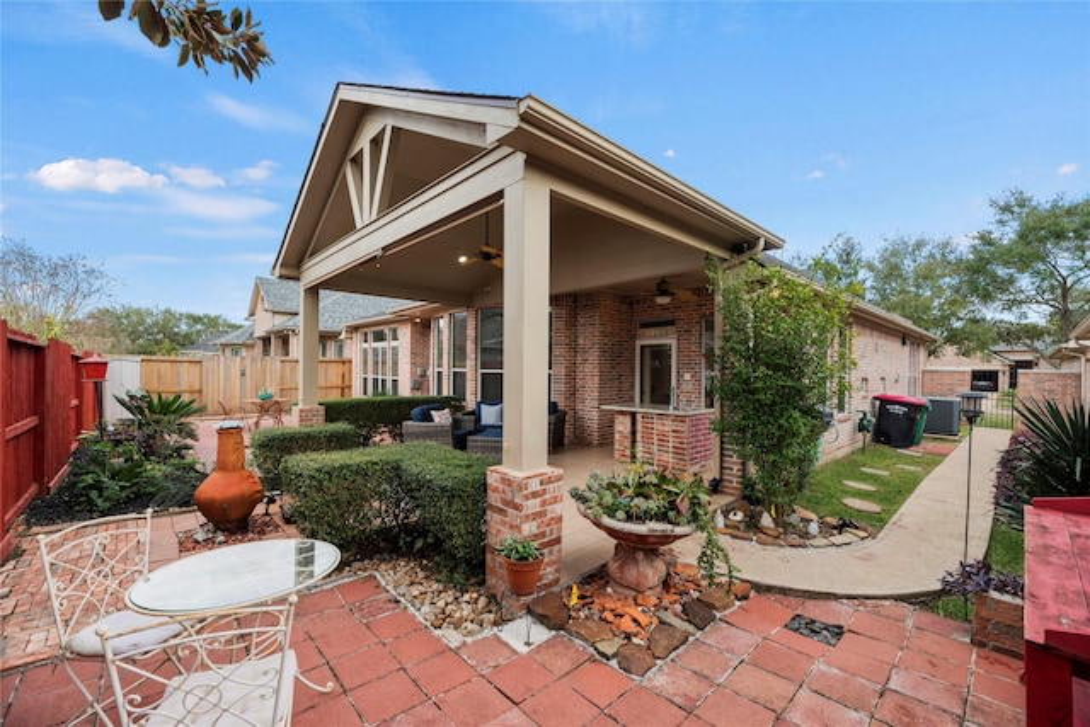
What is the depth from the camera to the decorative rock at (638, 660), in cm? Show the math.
Edges: (616, 660), (656, 660)
True span parallel to the image plane: about 22.3 cm
Span in pixels = 656 - 616 = 40 px
Focal length: about 440 px
Distance = focal length * true span / span in pixels = 440 * 22.3 / 40 = 245.3 cm
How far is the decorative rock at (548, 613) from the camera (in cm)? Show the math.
Edges: (527, 610), (570, 610)
True span parallel to the image plane: about 27.2 cm
Span in pixels = 570 - 527 = 43 px
Distance = focal length * true span / span in pixels = 440 * 27.2 / 43 = 278.3 cm
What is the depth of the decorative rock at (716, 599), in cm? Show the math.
Edges: (705, 588), (731, 607)
True span parallel to the image plane: about 22.5 cm
Span in pixels = sqrt((731 - 705)^2 + (607 - 588)^2) = 32 px
Distance = focal length * true span / span in pixels = 440 * 22.5 / 32 = 309.4 cm
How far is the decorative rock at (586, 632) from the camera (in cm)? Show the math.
Edges: (564, 628), (612, 637)
True span parallel to the image plane: about 29.8 cm
Span in pixels = sqrt((612 - 564)^2 + (637 - 628)^2) = 49 px
Distance = focal length * true span / span in pixels = 440 * 29.8 / 49 = 267.6 cm
